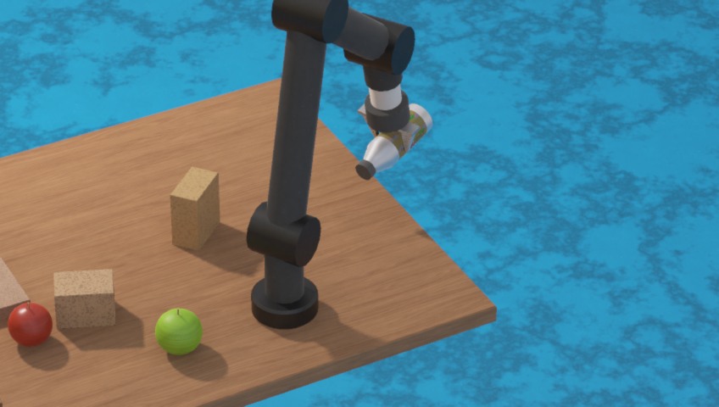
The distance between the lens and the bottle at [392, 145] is 3.9 m.
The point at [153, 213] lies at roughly 3.9 m from the camera.
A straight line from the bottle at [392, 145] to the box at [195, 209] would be 0.3 m long.
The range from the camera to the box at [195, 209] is 3.8 m.
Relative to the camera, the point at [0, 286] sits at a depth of 3.7 m.
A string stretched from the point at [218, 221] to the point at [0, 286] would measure 0.4 m.
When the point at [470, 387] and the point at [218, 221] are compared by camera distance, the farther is the point at [470, 387].
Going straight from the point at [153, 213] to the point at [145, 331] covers 0.3 m.
